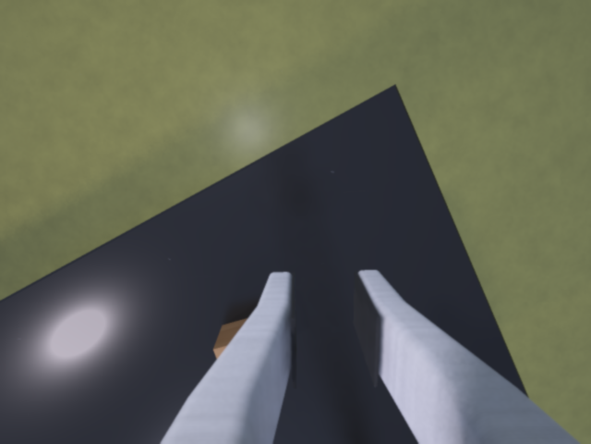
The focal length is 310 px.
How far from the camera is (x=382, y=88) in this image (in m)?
0.941

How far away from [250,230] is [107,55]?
3.106 ft

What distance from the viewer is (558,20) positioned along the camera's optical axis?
91.7 cm

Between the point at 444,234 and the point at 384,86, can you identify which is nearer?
the point at 444,234

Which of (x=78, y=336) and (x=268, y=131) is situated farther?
(x=268, y=131)

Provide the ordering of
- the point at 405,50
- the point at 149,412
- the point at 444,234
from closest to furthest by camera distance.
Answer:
the point at 444,234
the point at 149,412
the point at 405,50

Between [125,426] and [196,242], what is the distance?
204mm

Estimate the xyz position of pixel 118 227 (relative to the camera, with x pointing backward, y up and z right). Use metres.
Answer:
(-1.003, -0.016, -0.573)

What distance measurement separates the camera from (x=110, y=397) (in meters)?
0.297

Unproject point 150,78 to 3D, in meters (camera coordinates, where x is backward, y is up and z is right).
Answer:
(-0.915, 0.424, -0.427)

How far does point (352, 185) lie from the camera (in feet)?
0.861

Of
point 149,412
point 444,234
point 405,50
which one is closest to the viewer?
point 444,234

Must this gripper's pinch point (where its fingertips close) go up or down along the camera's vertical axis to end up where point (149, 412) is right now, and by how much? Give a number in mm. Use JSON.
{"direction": "down", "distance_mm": 154}

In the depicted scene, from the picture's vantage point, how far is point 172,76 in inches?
36.05

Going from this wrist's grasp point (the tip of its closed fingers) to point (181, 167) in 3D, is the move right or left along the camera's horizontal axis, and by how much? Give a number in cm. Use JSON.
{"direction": "left", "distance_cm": 37.0}

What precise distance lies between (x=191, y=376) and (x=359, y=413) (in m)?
0.169

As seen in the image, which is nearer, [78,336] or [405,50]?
[78,336]

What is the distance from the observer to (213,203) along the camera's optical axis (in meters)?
0.262

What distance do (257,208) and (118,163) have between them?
88.5cm

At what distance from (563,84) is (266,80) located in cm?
91.5

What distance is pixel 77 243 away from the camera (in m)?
1.010

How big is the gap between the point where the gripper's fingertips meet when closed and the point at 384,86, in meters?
0.961

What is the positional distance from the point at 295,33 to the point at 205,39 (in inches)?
10.26

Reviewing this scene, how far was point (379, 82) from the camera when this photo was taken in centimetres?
93.7

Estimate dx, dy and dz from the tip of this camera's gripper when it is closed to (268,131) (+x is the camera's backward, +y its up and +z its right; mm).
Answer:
(-831, 309, -96)

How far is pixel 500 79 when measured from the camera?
0.946m

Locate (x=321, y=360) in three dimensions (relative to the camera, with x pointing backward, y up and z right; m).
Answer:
(-0.296, -0.132, 0.025)
